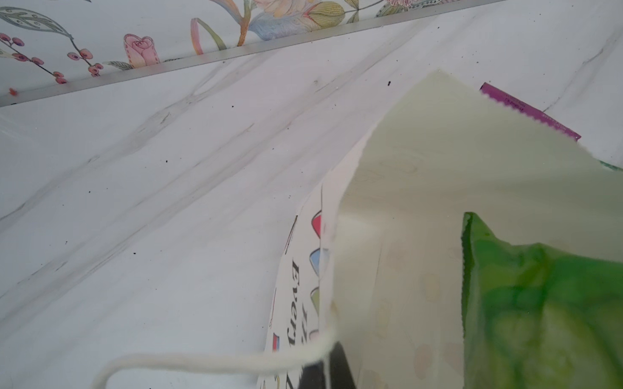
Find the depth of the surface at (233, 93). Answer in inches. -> Around 18.1 in
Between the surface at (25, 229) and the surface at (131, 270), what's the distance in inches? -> Around 6.4 in
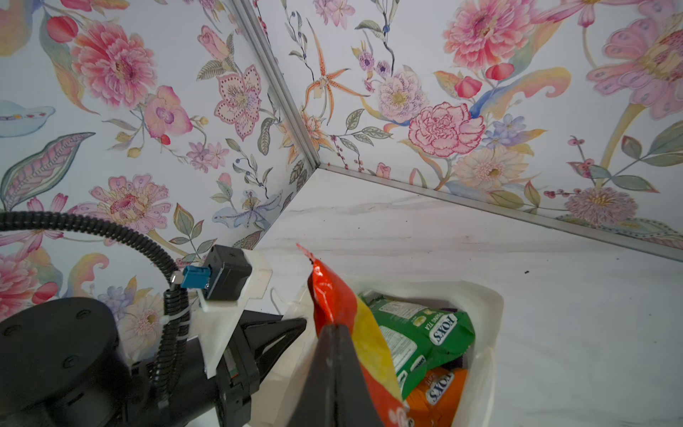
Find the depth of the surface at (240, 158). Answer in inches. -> Around 26.7 in
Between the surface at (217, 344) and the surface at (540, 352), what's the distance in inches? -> Around 18.7 in
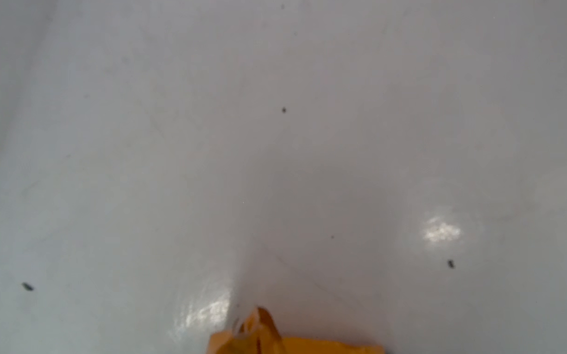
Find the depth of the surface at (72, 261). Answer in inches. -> Around 3.8 in
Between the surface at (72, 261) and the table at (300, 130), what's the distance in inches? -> Around 3.1 in
